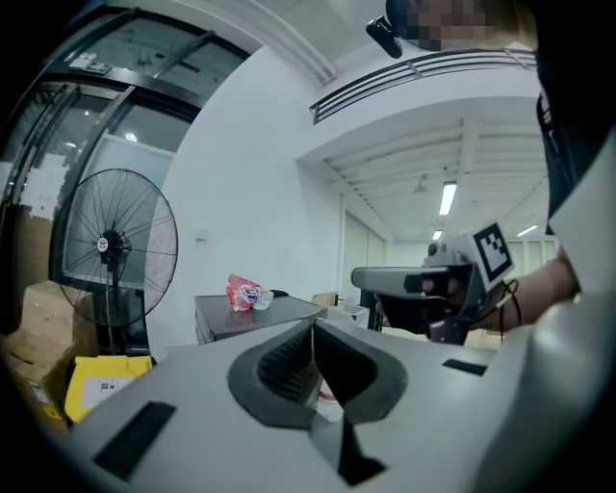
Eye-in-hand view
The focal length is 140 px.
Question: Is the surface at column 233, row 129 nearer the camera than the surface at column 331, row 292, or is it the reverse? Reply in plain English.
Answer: The surface at column 233, row 129, it seems.

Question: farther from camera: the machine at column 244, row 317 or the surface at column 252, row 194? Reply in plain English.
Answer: The surface at column 252, row 194 is further.

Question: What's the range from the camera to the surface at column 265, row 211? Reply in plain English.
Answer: 1.38 metres.

